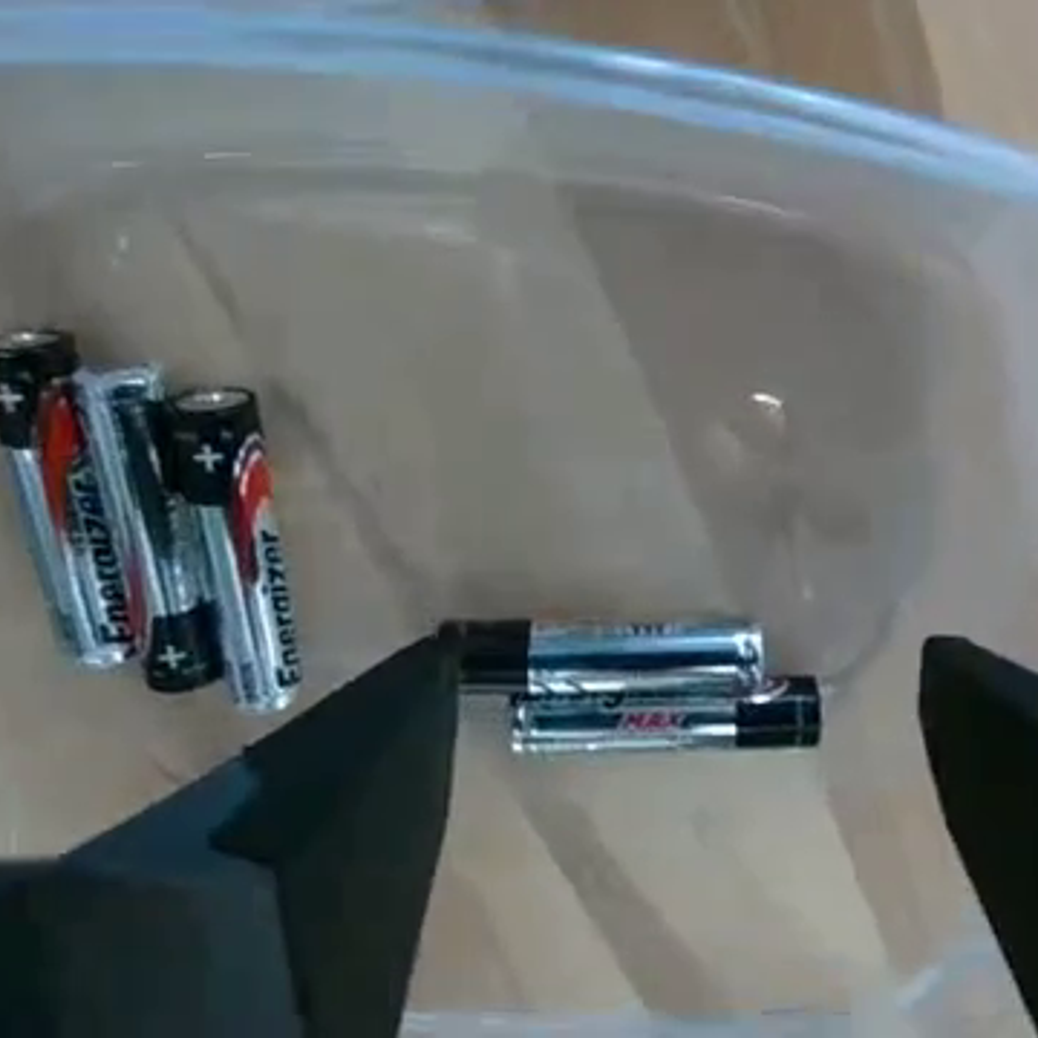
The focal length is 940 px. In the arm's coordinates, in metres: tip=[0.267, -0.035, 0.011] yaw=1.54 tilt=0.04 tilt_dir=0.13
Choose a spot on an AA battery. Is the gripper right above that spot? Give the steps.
AA battery: pixel (116, 393)
Spot straight below the gripper: (695, 589)
Offset right in the image ≈ -0.070 m
Offset up in the image ≈ 0.031 m
Image right, in the arm's axes = (cos(yaw), sin(yaw)) = (cos(1.54), sin(1.54)) = (0.031, 1.000)
Image up, in the arm's axes = (-sin(yaw), cos(yaw)) = (-1.000, 0.031)
Move = offset right × image right + offset up × image up = -0.070 × (0.031, 1.000) + 0.031 × (-1.000, 0.031) = (-0.033, -0.069) m
New position = tip + move = (0.267, -0.035) + (-0.033, -0.069) = (0.234, -0.104) m
Distance to move = √((-0.033)² + (-0.069)²) = 0.076 m
Lined up (within 0.02 m)? 0.076 ≥ 0.02, so no
